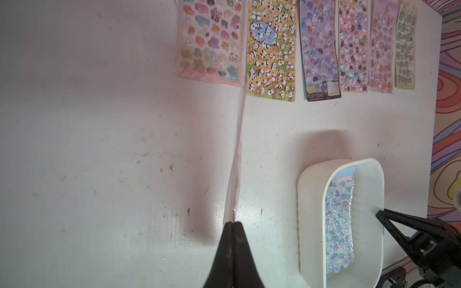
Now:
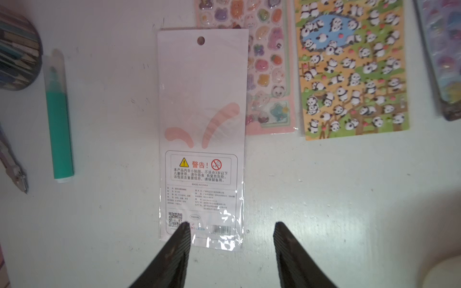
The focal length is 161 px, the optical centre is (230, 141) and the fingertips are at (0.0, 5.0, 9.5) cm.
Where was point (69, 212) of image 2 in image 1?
out of view
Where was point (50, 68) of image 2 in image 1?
out of view
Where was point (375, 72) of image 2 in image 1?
[283, 66]
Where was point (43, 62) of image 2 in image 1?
out of view
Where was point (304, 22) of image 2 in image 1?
[252, 21]
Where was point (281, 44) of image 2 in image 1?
[239, 27]
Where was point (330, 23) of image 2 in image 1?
[265, 28]
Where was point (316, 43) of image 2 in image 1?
[257, 36]
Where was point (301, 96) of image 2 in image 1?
[246, 66]
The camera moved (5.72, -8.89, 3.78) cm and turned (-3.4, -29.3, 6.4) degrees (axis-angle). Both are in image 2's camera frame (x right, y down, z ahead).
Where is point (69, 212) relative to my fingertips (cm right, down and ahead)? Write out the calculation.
Match in image 1: out of view, so can't triangulate
Estimated depth ≈ 20.5 cm
Right of the camera ≈ -20.6 cm
Down from the camera ≈ 8.4 cm
From the fingertips = (right, down, depth) − fingertips = (-20.6, 8.4, 20.5) − (0.0, 5.0, 9.5) = (-20.6, 3.4, 11.0) cm
Between the fingers? no
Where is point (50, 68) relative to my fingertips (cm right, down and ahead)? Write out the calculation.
Match in image 1: out of view, so can't triangulate
Estimated depth ≈ 17.9 cm
Right of the camera ≈ -20.1 cm
Down from the camera ≈ -7.6 cm
From the fingertips = (right, down, depth) − fingertips = (-20.1, -7.6, 17.9) − (0.0, 5.0, 9.5) = (-20.1, -12.6, 8.4) cm
Between the fingers? no
